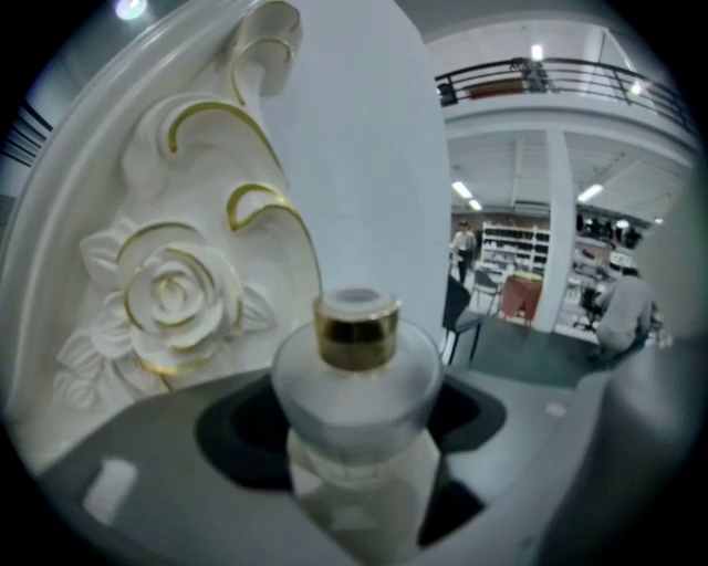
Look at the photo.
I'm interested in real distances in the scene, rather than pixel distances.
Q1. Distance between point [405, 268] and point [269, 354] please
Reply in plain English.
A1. My estimate is 11.1 in.

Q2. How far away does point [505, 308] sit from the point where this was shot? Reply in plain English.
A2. 74.5 in.

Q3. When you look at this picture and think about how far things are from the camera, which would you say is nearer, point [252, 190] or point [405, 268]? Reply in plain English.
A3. Point [252, 190] is nearer.

